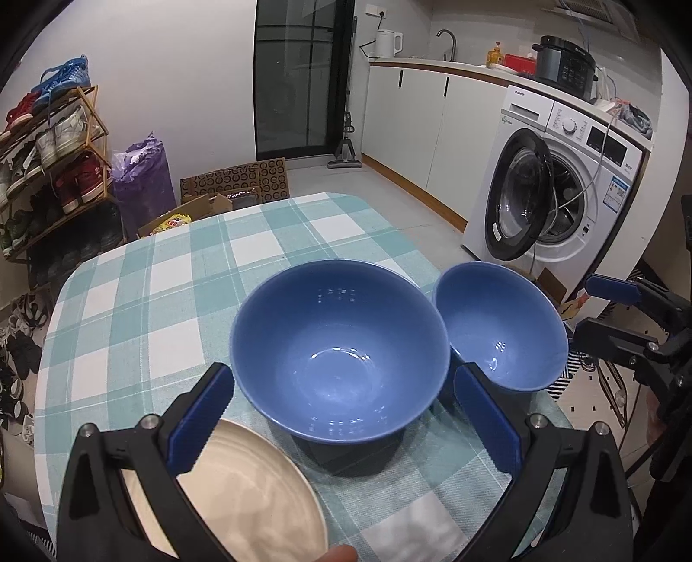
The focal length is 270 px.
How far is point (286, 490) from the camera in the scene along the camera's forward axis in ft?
0.54

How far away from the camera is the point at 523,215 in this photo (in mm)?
866

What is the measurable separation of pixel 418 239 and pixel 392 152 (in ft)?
2.58

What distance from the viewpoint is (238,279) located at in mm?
364

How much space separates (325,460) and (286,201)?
48.7cm

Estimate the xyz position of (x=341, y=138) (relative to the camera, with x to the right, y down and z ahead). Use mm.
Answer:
(-24, -1130, 1797)

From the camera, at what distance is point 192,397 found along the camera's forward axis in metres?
0.08

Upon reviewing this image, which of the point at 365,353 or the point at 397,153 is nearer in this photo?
the point at 365,353

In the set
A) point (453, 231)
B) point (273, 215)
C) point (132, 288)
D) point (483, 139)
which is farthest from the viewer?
point (453, 231)

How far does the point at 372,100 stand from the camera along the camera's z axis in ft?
5.23

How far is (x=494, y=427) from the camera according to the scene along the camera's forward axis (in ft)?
0.23

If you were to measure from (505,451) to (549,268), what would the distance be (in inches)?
42.62

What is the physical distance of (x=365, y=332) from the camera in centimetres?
27.6

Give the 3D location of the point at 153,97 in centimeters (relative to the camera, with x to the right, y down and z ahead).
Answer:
(-75.1, -75.0, 63.2)

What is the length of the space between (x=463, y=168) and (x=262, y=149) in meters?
1.35

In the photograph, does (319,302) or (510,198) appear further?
(510,198)

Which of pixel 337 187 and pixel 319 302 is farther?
pixel 337 187

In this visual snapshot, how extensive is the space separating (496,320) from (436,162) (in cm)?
131.8

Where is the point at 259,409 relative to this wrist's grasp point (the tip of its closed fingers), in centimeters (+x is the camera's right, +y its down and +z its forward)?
(-5.5, 4.4, 2.2)

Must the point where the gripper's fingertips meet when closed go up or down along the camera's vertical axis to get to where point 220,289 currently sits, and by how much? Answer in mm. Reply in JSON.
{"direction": "up", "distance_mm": 31}

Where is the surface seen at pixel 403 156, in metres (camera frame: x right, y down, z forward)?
(0.387, -0.858, 1.557)

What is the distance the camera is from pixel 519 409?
68 millimetres

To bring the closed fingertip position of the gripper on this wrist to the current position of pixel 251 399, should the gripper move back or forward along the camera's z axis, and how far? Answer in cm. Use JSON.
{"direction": "forward", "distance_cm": 2.7}

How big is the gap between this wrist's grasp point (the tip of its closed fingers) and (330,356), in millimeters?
147

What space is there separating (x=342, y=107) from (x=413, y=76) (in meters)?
0.62

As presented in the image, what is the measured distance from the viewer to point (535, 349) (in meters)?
0.25

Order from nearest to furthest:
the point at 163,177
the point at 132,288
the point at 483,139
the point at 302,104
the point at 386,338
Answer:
1. the point at 386,338
2. the point at 132,288
3. the point at 163,177
4. the point at 483,139
5. the point at 302,104
